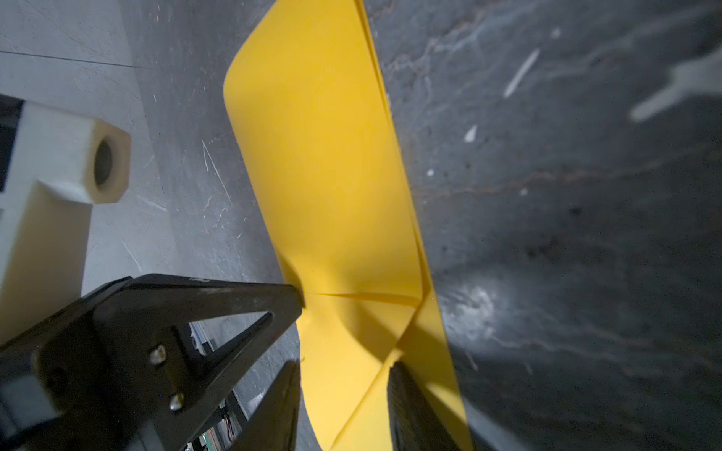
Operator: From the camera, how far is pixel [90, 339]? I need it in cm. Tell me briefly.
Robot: Approximately 8.6cm.
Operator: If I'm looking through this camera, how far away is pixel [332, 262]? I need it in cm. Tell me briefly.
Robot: Around 10.9cm.
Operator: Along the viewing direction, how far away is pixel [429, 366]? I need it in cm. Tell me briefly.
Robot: About 8.3cm.
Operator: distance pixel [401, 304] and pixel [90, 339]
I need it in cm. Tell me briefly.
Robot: ~11.2cm
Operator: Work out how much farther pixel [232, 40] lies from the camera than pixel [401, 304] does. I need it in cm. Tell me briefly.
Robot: Pixel [232, 40] is farther by 4.4cm.
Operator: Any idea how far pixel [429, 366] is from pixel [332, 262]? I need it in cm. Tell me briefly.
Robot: roughly 5.1cm
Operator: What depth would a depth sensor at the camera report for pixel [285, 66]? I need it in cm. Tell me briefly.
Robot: About 10.0cm.
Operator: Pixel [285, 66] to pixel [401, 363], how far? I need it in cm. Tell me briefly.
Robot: approx 11.3cm
